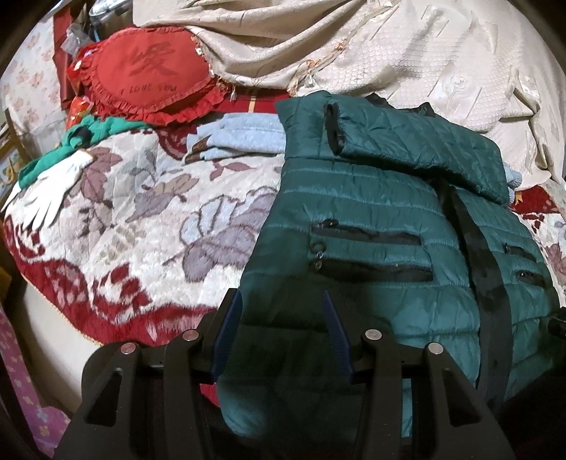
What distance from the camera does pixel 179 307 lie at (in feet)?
0.56

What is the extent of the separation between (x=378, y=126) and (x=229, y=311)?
12.91 inches

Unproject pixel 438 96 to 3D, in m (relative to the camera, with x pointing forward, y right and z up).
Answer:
(0.350, 0.386, 0.350)

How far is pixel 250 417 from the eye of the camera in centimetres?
10.6

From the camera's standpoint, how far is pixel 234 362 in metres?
0.13

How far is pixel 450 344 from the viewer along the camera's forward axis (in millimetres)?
115

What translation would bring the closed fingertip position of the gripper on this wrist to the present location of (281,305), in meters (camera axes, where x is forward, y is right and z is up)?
(0.019, -0.001, -0.014)

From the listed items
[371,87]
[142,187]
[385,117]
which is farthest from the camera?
[371,87]

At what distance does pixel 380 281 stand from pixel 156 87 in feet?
1.79

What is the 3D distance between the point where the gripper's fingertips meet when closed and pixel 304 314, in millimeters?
28

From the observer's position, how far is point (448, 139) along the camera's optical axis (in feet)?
0.89

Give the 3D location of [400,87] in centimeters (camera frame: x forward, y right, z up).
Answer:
(37.7, 28.2, 36.0)

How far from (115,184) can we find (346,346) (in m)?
0.40

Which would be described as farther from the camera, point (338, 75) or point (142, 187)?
point (338, 75)

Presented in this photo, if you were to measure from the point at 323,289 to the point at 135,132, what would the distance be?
463 millimetres

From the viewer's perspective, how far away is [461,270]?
150 millimetres

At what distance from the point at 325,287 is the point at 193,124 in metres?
0.50

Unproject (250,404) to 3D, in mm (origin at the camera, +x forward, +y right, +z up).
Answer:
(111, -22, -110)

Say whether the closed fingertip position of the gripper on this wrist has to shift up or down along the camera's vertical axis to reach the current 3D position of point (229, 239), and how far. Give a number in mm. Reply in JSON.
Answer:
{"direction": "up", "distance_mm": 33}

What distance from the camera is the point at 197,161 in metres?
0.38

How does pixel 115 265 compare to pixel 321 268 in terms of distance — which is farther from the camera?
pixel 115 265

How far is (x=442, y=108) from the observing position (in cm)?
35.5

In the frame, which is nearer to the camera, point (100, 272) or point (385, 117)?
point (100, 272)

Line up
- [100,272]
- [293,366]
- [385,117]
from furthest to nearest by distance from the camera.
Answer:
[385,117]
[100,272]
[293,366]

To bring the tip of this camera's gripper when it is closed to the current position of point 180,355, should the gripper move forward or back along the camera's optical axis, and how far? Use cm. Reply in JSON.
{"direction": "back", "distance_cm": 6.7}

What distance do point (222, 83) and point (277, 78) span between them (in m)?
0.13

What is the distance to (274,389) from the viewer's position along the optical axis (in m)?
0.12
